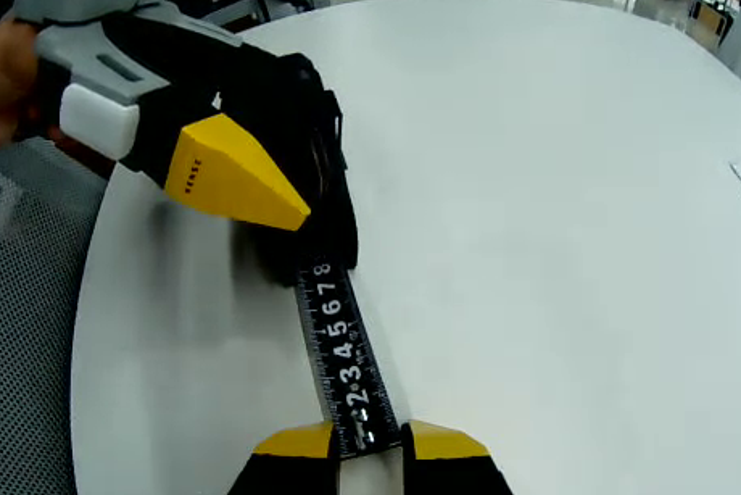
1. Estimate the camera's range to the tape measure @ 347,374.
Around 4.9 in
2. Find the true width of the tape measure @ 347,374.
Around 0.9 in
